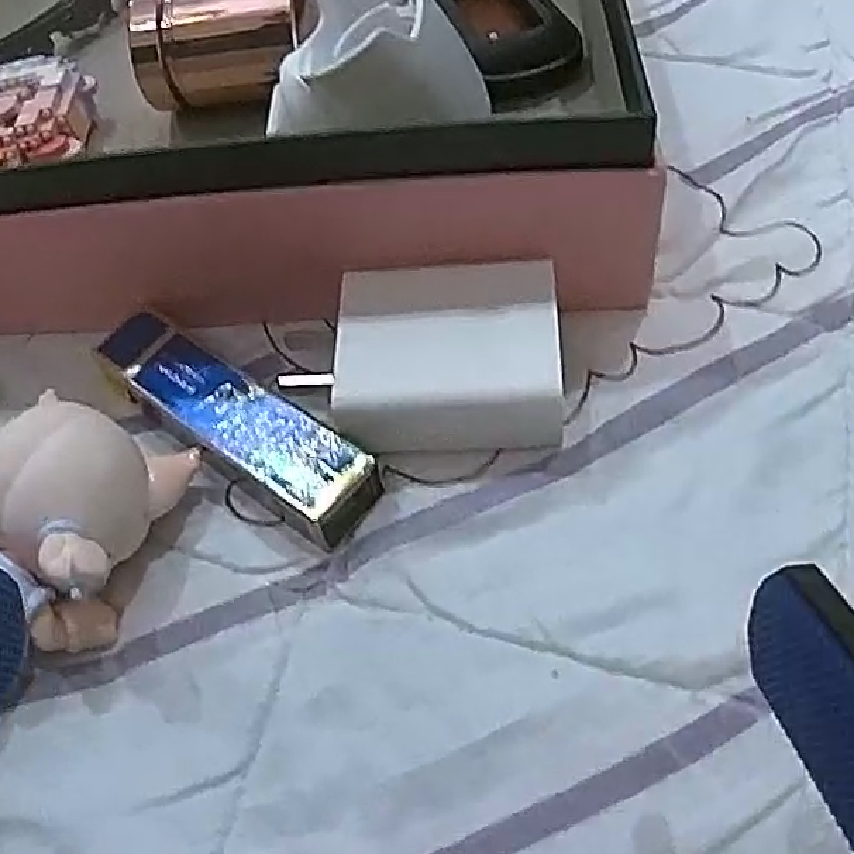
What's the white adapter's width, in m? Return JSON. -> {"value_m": 0.049}
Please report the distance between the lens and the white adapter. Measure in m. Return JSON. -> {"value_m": 0.185}
